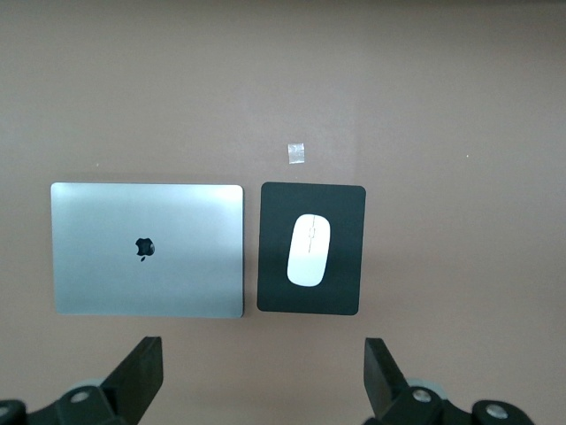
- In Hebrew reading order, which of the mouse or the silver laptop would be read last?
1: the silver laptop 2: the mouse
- 1
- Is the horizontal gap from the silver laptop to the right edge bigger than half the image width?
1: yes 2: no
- 1
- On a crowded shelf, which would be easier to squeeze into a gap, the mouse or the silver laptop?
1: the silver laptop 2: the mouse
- 2
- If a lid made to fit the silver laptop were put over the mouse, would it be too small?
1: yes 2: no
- 2
